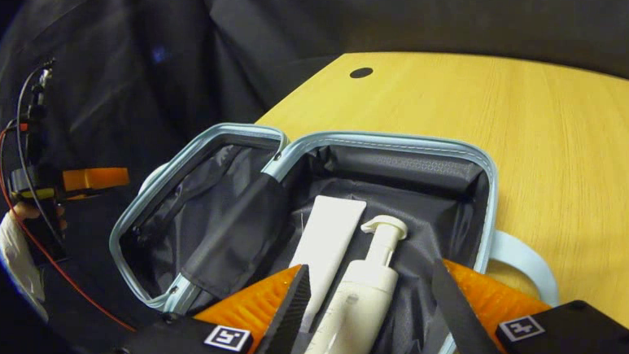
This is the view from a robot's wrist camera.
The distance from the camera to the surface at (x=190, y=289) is two hundred sixteen millimetres.
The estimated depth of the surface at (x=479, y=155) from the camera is one hundred eighty-eight millimetres.
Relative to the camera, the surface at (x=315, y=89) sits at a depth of five hundred eighty-six millimetres.
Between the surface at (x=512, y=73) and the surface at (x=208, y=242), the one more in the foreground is the surface at (x=208, y=242).
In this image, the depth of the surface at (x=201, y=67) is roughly seven hundred twenty-five millimetres.
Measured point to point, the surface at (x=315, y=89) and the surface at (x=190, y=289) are five hundred twenty-nine millimetres apart.
